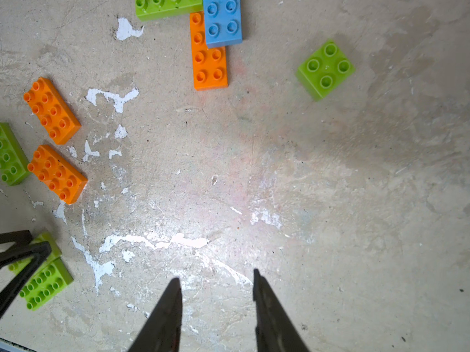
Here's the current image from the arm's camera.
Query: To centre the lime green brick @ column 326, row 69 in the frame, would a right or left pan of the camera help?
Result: right
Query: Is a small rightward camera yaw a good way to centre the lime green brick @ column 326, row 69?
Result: yes
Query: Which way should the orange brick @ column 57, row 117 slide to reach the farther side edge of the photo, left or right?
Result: right
